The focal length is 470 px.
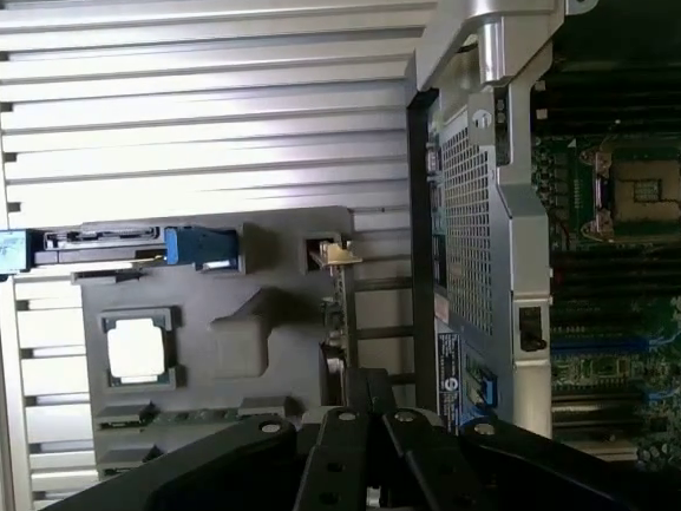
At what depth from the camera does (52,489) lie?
1.215 feet

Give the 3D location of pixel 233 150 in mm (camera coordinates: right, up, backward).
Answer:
(-85, 83, -363)

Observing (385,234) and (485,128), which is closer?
(485,128)

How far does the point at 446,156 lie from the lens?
0.984 feet

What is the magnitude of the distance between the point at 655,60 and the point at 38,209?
488mm

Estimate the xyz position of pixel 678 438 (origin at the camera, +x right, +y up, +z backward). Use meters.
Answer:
(0.264, -0.143, -0.369)

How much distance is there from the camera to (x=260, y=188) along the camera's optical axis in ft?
1.199

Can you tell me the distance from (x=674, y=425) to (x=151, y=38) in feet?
1.673

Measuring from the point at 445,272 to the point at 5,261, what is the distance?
0.250 m

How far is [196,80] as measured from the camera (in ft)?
1.176

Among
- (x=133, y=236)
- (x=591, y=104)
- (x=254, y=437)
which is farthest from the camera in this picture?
(x=591, y=104)

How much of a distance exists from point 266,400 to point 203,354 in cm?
6.1

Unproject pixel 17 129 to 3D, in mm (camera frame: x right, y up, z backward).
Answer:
(-256, 100, -356)

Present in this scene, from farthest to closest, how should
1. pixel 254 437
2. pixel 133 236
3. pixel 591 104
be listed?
1. pixel 591 104
2. pixel 133 236
3. pixel 254 437

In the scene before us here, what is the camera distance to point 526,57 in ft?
0.668

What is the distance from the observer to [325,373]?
300mm

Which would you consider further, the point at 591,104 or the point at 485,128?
the point at 591,104

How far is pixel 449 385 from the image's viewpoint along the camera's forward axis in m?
0.356

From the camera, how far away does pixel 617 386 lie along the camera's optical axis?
1.205 feet

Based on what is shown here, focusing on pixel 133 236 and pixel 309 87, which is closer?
pixel 133 236

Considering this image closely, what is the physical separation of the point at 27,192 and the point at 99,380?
160mm

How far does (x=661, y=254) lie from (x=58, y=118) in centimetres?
48.2

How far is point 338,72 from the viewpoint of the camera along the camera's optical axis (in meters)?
0.361
